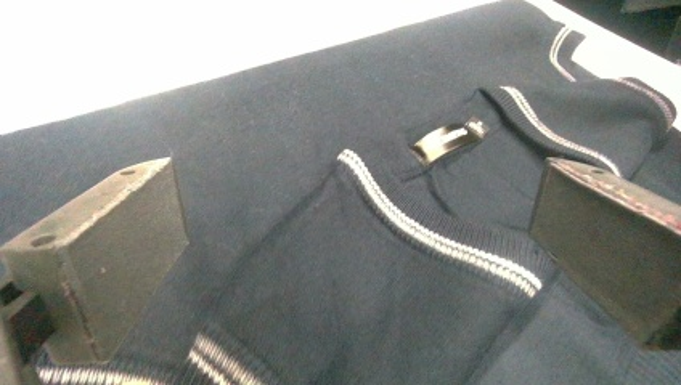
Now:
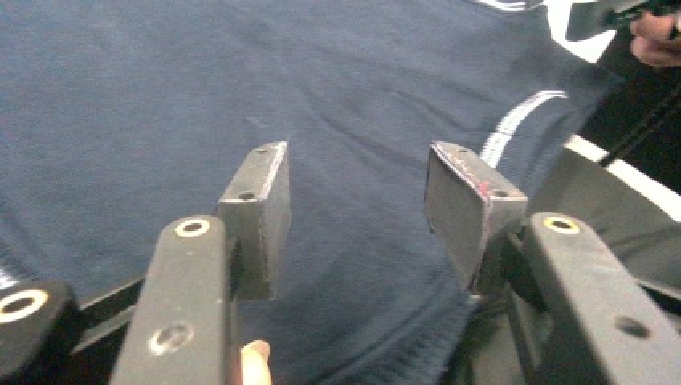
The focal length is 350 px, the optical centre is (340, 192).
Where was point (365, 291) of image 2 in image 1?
out of view
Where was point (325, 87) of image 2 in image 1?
[551, 266]
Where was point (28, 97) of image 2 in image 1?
[292, 264]
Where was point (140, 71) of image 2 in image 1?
[379, 233]
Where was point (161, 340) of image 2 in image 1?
out of view
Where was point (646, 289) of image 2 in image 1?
on the gripper
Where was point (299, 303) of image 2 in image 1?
out of view
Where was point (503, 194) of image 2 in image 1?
moved
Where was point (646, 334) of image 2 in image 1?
on the gripper
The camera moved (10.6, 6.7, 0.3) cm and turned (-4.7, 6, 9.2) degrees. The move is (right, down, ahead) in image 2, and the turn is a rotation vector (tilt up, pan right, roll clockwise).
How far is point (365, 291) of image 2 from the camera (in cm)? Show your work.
Match in image 1: out of view, so can't triangulate
Depth by eye ≈ 13.2 cm
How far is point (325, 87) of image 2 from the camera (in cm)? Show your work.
Match in image 1: (551, 266)
Lens distortion: small
Without the rotation = (551, 266) rotated by (4.7, -6, -9.2) degrees = (508, 204)
Disparity in x = 508 − 325 = 183 px
Pixels from centre = 508 − 340 = 168 px
Depth = (focal length × move right − pixels from centre × move ahead) / disparity = (350 × 10.6 − 168 × 0.3) / 183 = (3710 − 50.4) / 183 = 3659.6 / 183 = 20.0 cm
